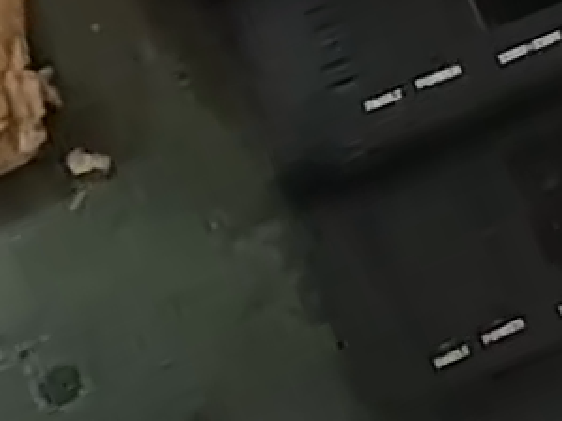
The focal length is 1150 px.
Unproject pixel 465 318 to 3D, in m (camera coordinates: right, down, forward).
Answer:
(0.048, 0.028, 0.298)

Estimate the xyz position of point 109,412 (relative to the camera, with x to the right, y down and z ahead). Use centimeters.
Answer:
(-4.5, 5.3, 30.9)

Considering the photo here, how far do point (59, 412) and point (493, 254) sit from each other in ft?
0.397

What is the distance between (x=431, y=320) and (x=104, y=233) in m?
0.092

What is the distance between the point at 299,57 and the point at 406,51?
0.027m

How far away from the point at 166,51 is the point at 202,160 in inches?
1.33

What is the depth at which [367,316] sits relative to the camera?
0.999ft

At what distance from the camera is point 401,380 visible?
0.990 ft

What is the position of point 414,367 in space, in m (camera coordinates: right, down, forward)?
(0.035, 0.041, 0.301)

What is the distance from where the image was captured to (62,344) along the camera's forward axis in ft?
1.026

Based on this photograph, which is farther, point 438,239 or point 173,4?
point 173,4

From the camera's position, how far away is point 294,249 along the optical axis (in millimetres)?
310

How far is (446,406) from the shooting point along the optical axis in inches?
11.80

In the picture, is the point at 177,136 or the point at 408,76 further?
the point at 177,136

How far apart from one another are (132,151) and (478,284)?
10.3 centimetres

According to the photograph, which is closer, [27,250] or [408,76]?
[408,76]

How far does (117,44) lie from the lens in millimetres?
329

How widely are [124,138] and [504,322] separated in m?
0.116

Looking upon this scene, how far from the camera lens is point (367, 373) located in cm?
30.4

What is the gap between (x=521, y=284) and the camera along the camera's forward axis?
0.297 m

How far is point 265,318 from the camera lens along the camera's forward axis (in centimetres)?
31.0
